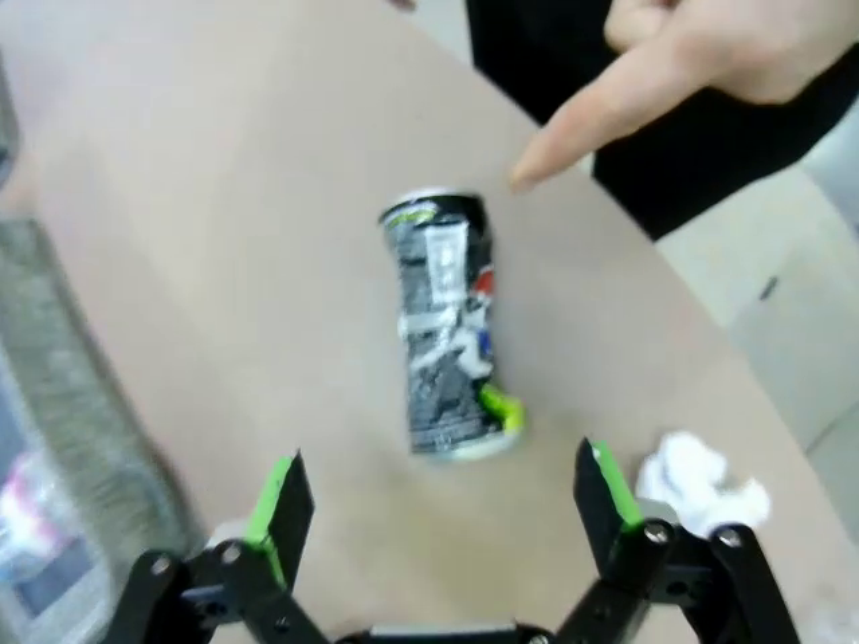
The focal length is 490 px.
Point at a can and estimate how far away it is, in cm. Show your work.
Location: (443, 324)
Opposite edges: (431, 191), (469, 458)
Apparent size = √((469 − 431)² + (458 − 191)²) = 270 px
Real size ≈ 11.3 cm
Depth = focal length × real size ÷ apparent size = 490 × 11.3 ÷ 270 = 20.5 cm
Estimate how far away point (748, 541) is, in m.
0.083
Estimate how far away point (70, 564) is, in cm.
23.4
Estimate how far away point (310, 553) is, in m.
0.231
